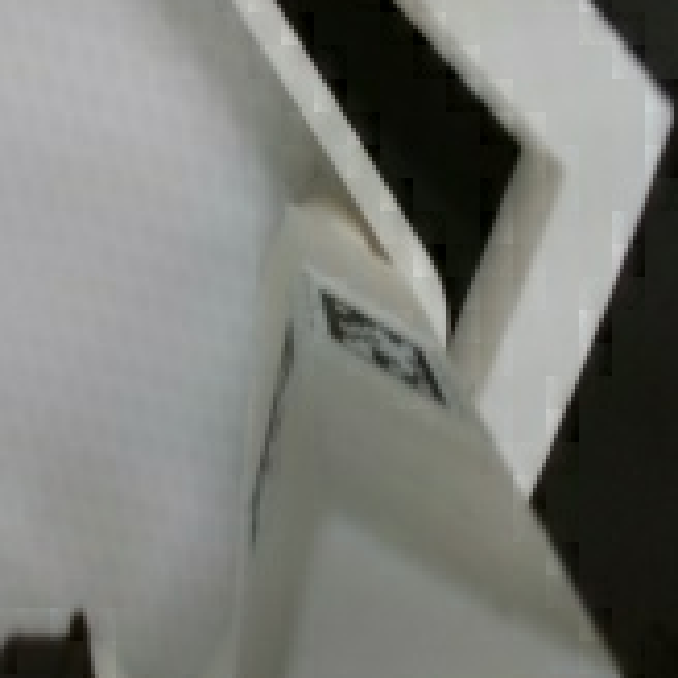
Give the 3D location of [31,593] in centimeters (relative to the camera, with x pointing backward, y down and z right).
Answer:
(-19.2, 4.2, -9.1)

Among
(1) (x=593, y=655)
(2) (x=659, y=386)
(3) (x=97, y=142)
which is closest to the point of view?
(1) (x=593, y=655)

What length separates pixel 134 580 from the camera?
19.5 cm

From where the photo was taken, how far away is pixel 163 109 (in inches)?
6.92

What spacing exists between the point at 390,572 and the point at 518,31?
0.381ft

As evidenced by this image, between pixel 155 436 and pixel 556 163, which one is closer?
pixel 556 163

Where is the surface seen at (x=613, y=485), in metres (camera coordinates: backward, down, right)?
(-0.210, 0.026, 0.087)

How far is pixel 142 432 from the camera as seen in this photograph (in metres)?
0.19

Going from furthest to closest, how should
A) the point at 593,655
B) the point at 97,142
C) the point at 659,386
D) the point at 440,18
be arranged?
the point at 659,386 → the point at 97,142 → the point at 440,18 → the point at 593,655

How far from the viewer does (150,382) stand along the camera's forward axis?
0.19 meters

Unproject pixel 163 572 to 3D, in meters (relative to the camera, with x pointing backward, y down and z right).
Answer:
(-0.196, 0.040, -0.053)

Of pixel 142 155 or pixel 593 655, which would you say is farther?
pixel 142 155

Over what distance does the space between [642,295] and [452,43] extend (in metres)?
0.09

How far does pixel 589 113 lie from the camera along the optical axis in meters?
0.16

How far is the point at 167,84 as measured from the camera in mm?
175

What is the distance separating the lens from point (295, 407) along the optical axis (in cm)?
8.4

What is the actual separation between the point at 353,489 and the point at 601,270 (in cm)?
12.4

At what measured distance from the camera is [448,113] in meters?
0.19

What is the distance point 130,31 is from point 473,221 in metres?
0.10

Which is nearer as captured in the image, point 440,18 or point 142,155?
point 440,18

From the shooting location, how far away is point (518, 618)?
63 millimetres

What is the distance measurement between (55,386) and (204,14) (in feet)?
0.24
